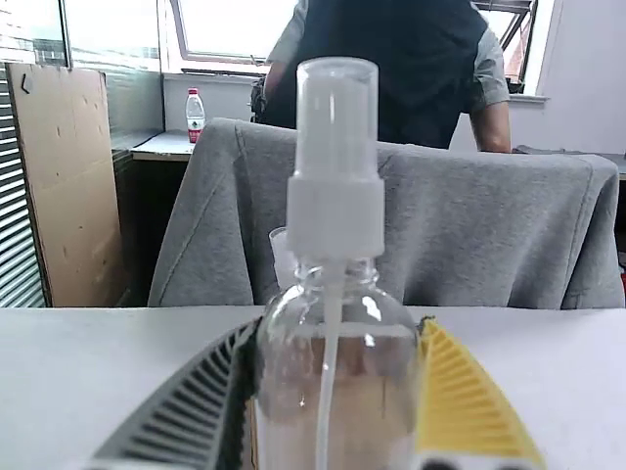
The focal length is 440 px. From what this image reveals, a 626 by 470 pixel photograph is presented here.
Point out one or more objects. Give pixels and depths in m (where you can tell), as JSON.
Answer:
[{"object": "clear bottle", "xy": [333, 371]}, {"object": "grey-covered chair", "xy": [489, 226], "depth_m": 0.496}]

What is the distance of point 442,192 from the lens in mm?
470

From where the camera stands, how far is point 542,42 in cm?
204.9

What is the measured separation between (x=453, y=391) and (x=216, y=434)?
0.050m

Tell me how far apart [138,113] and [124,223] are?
0.411m

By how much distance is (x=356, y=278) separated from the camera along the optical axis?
0.100 metres

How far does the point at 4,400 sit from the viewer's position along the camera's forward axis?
1.173ft

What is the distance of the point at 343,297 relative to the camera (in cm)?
10.0

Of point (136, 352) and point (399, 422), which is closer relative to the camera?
point (399, 422)

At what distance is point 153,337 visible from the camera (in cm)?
44.3

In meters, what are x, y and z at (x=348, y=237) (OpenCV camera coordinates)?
(0.007, 0.000, 0.095)

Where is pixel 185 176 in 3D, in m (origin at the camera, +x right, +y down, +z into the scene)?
(-0.133, -0.061, 0.454)

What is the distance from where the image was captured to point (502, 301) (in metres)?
0.534

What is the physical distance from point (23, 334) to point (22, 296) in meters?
0.368

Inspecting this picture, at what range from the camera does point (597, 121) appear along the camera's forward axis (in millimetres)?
2161

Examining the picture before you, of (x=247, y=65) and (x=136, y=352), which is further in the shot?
(x=247, y=65)

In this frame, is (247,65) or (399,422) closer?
(399,422)

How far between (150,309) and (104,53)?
898 millimetres
